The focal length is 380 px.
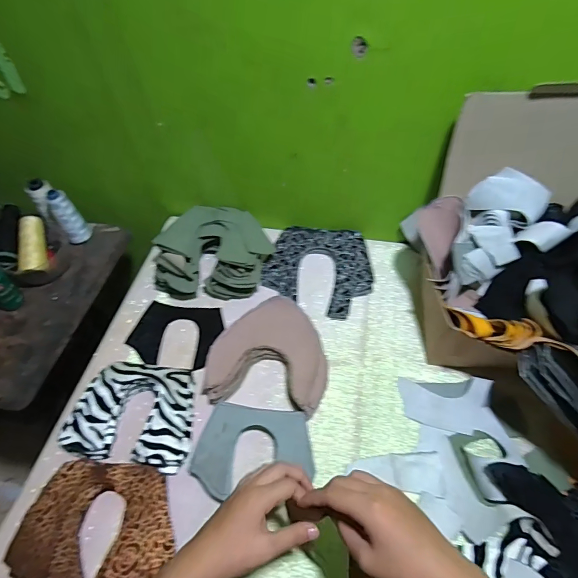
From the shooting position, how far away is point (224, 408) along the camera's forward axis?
53.9 cm

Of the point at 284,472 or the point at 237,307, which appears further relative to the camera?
the point at 237,307

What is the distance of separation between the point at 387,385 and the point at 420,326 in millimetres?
118

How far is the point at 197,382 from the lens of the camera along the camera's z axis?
578 mm

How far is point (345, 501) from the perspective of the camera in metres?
0.330

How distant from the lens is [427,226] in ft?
1.875

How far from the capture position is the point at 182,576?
321 millimetres

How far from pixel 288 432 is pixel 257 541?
0.602 ft

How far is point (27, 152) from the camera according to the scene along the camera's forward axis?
73.5 cm

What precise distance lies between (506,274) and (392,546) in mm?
406

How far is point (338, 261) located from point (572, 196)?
0.360 m

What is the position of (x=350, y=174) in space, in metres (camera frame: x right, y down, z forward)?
(0.102, -0.191, 0.641)

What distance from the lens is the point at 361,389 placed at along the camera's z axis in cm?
56.5

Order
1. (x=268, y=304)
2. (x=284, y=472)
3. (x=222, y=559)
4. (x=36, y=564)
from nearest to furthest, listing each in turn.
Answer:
1. (x=222, y=559)
2. (x=284, y=472)
3. (x=36, y=564)
4. (x=268, y=304)

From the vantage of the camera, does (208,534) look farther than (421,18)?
No

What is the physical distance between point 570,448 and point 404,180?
437 millimetres

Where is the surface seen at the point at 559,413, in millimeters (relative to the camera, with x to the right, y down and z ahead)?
(299, 138, 426)

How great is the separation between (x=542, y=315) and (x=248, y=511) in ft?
1.359

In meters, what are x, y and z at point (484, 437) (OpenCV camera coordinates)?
(0.263, 0.199, 0.516)

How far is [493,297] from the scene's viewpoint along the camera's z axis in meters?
0.546

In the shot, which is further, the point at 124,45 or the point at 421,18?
the point at 124,45

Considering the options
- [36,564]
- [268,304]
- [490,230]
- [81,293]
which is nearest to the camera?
[36,564]

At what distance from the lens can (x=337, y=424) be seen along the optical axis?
537mm
